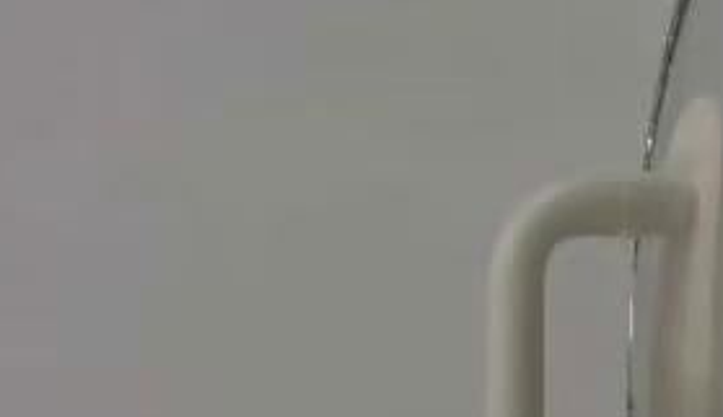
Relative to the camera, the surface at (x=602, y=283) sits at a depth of 22.1 inches.
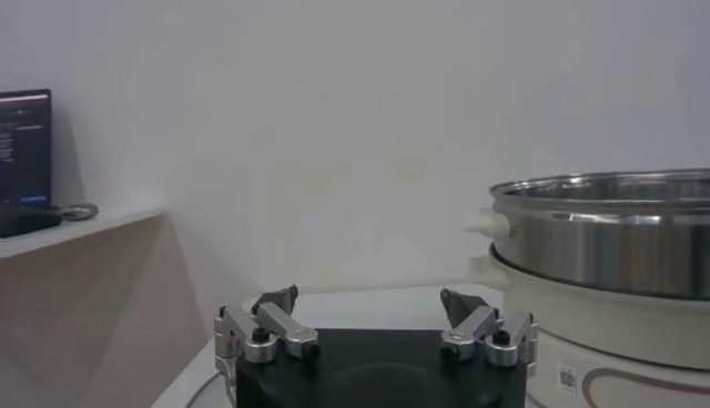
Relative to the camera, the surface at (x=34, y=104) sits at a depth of 29.7 inches.
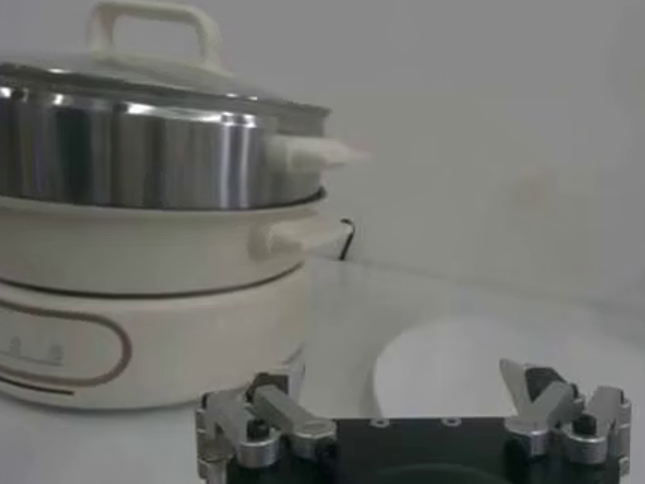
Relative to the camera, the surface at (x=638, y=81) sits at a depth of 22.8 inches.
